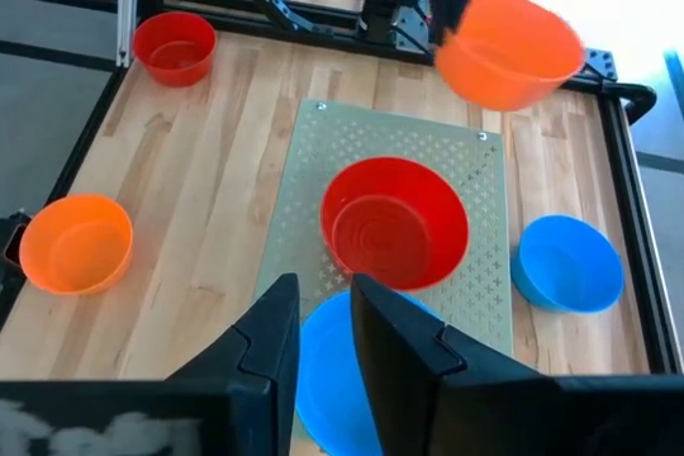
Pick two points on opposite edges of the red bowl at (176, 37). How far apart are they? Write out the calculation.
True size ≈ 11.6 cm
Edge pixels: (133, 49), (214, 49)
Size in pixels = 214 - 133 = 81 px
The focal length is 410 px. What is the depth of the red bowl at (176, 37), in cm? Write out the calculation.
Depth = focal length × true size / size in pixels = 410 × 11.6 / 81 = 58.7 cm
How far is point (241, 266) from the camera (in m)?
0.494
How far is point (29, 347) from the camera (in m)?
0.441
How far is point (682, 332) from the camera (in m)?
1.383
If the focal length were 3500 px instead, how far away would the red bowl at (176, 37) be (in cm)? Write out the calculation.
Depth = focal length × true size / size in pixels = 3500 × 11.6 / 81 = 501.2 cm
